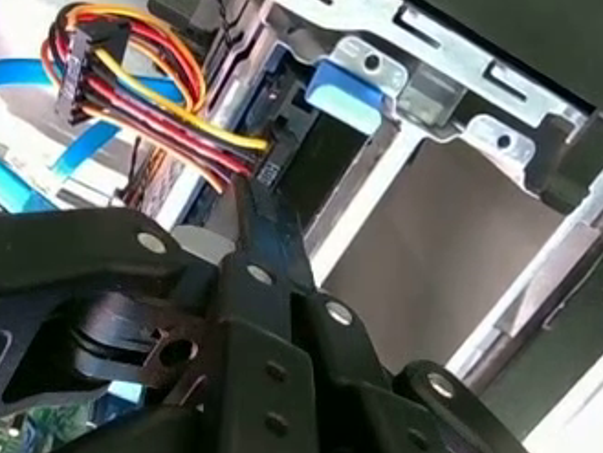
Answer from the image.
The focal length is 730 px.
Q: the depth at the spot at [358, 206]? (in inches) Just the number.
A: 7.0
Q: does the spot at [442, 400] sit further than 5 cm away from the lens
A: yep
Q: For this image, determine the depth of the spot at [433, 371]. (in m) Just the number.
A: 0.129
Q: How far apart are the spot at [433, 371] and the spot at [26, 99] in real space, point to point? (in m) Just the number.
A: 0.239
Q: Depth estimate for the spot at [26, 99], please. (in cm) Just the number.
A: 30.5
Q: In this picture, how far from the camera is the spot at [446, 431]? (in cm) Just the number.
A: 11.6
